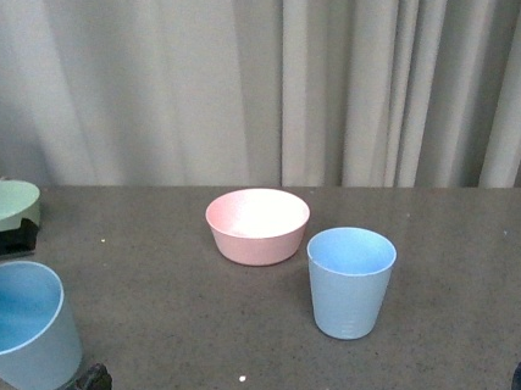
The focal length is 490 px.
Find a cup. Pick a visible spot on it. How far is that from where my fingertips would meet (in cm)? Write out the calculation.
Where the fingertips would meet: pixel (308, 375), depth ≈ 10.0 cm
Cup: pixel (352, 260), depth ≈ 46.2 cm
Forward = object depth − fingertip depth = 46.2 − 10.0 = 36.2 cm
Right of the fingertips ≈ 7.0 cm
Down from the fingertips ≈ -2.9 cm
Straight-line distance = √(forward² + right² + down²) = √(36.2² + 7.0² + (-2.9)²) = 37.0 cm
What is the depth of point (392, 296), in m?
0.500
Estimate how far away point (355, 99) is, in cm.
65.4
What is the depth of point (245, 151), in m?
0.699
